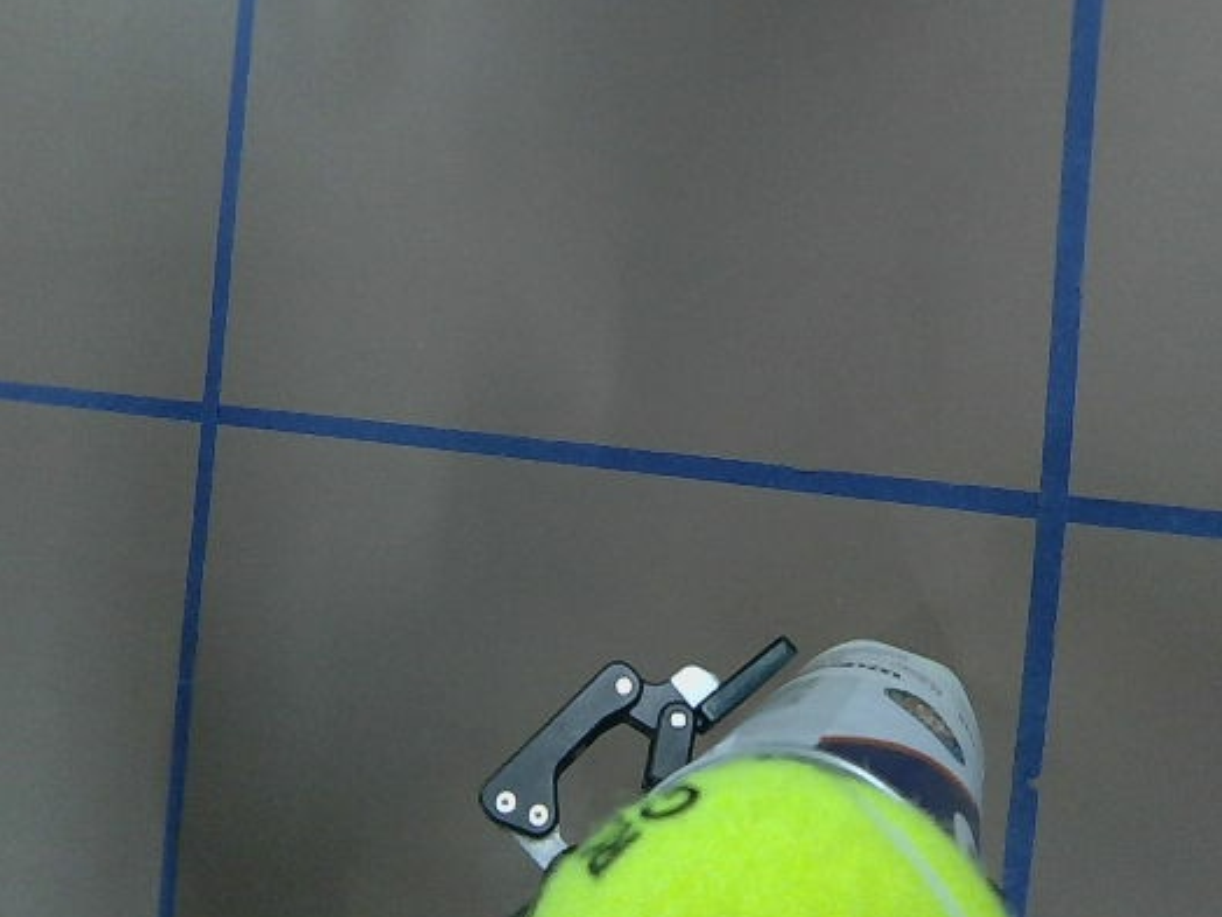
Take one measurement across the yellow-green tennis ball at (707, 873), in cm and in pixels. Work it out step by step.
Actual size ≈ 5.8 cm
Endpoints: (553, 873), (980, 873)
Size in the image = 980 - 553 = 427 px
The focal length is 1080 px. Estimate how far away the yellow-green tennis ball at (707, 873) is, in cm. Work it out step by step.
Distance = focal length × actual size / size in the image = 1080 × 5.8 / 427 = 14.7 cm
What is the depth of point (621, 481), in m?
0.462
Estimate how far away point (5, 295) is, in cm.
59.5
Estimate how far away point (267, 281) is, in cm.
53.1
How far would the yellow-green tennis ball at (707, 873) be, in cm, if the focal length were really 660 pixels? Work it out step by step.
Distance = focal length × actual size / size in the image = 660 × 5.8 / 427 = 9.0 cm
